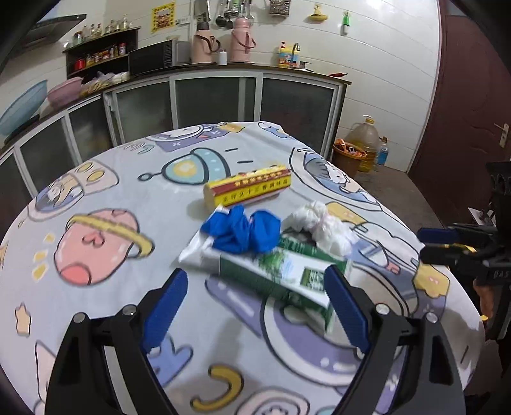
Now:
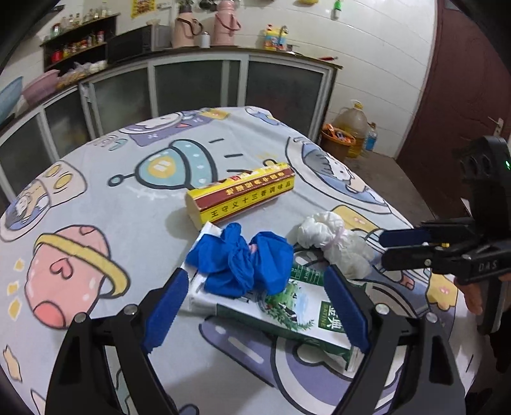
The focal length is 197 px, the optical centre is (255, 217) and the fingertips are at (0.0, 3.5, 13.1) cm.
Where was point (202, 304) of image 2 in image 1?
[209, 257]
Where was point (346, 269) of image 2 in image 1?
[328, 246]
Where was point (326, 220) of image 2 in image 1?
[313, 206]
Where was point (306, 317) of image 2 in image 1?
[290, 276]
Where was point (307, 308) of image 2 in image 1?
[292, 270]
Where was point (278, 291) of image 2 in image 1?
[267, 250]
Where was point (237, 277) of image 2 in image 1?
[237, 237]
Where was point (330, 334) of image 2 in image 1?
[310, 291]
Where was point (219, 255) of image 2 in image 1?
[226, 223]
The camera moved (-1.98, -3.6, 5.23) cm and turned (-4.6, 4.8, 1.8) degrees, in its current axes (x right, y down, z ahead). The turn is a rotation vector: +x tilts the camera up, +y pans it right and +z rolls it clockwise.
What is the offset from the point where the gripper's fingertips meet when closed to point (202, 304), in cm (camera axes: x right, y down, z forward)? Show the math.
In image 1: (209, 257)
Lens distortion: too large to triangulate
Depth by eye ~ 12.7 cm
Right of the camera ~ -3.8 cm
Down from the camera ~ 6.2 cm
From the fingertips = (right, down, depth) - fingertips = (-3.8, 6.2, 12.7) - (0.0, 3.5, 13.1) = (-3.8, 2.7, -0.4) cm
Is that point where the fingertips would close? no
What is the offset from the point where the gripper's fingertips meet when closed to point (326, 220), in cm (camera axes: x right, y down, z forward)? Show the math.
In image 1: (313, 206)
Lens distortion: small
With the camera's turn undone = (313, 206) rotated by (4.6, -4.8, -1.8) degrees = (295, 189)
Disparity in x = 295 - 326 = -31 px
Pixels from centre = 295 - 255 = 40 px
Depth = (focal length * move right - pixels from centre * move ahead) / disparity = (197 * (-1.98) - 40 * 5.23) / (-31) = (-390.06 - 209.2) / (-31) = -599.26 / (-31) = 19.3 cm
Right of the camera ~ 7.3 cm
Down from the camera ~ 0.3 cm
From the fingertips = (right, down, depth) - fingertips = (7.3, 0.3, 19.3) - (0.0, 3.5, 13.1) = (7.3, -3.2, 6.2) cm
Is that point where the fingertips would close? no
